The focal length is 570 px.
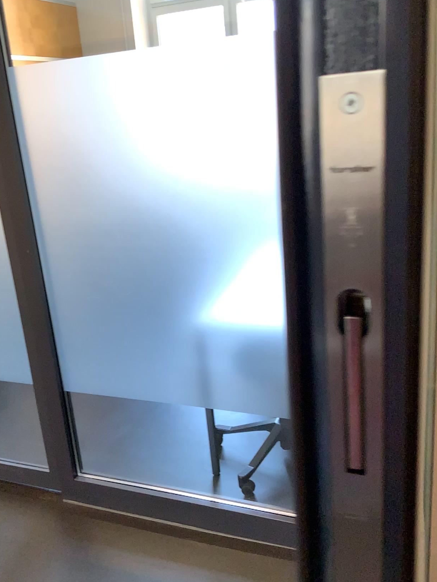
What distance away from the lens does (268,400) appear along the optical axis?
1976mm

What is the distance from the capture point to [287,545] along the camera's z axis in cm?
209

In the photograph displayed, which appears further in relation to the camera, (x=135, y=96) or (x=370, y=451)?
(x=135, y=96)

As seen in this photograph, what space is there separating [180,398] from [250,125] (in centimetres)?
100

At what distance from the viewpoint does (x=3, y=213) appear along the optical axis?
208 cm

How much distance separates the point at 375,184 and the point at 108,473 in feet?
8.38

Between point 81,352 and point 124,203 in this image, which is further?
point 81,352

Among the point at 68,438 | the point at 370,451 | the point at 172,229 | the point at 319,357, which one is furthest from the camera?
the point at 68,438

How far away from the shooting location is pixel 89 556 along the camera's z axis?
2.14m

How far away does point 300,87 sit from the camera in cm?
27

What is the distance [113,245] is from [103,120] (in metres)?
0.43

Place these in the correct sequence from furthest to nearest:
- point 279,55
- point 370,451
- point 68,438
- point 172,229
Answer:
point 68,438, point 172,229, point 370,451, point 279,55

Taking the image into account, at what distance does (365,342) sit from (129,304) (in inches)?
70.7

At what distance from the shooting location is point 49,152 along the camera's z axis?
6.41ft

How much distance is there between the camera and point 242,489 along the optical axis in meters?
2.41

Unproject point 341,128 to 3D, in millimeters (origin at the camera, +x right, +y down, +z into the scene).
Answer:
(58, -77, 268)

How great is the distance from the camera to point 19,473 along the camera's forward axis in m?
2.55

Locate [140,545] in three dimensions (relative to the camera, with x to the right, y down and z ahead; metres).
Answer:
(-0.29, 0.95, 2.16)

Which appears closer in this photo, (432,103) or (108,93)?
(432,103)

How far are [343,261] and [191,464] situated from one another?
8.10 feet

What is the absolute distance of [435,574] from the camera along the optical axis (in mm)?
1319

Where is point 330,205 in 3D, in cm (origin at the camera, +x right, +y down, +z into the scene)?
(6, -4, 28)

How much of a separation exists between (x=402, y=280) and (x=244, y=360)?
5.56 ft
